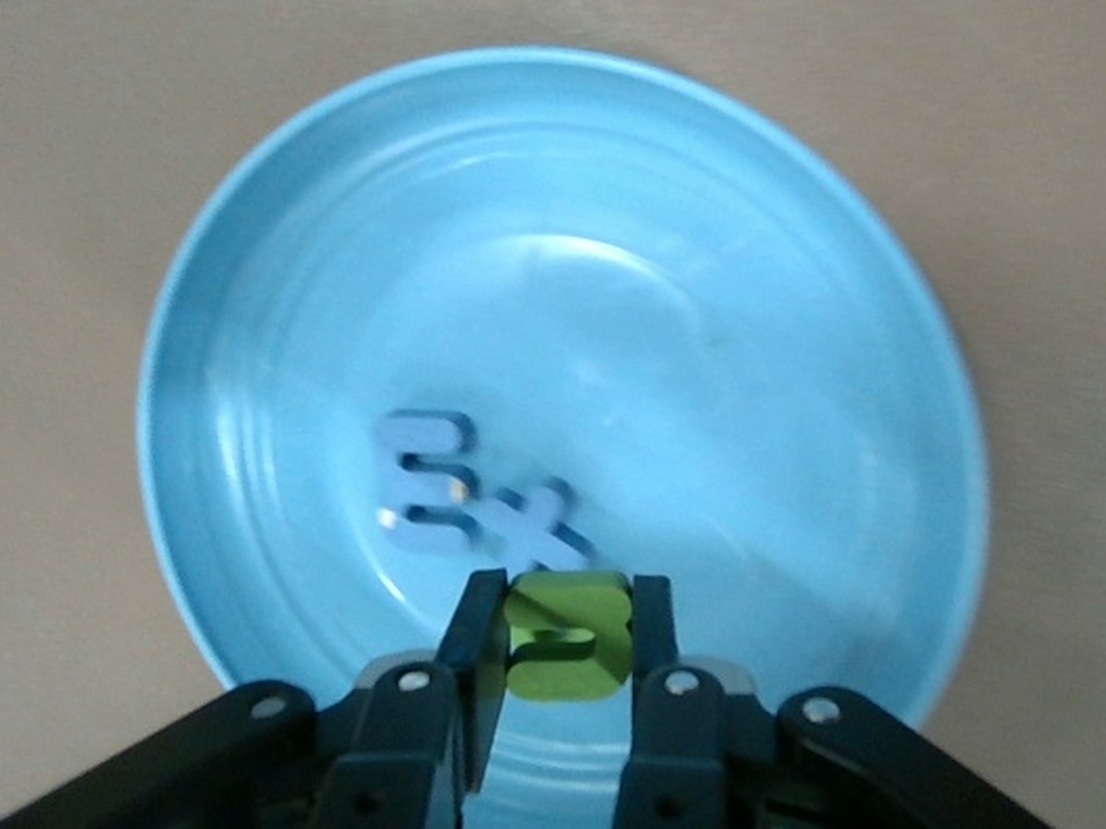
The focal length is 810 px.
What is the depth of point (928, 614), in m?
0.175
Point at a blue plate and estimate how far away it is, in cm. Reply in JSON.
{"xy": [558, 245], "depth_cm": 19.2}
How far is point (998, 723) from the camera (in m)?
0.197
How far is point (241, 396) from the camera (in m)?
0.207
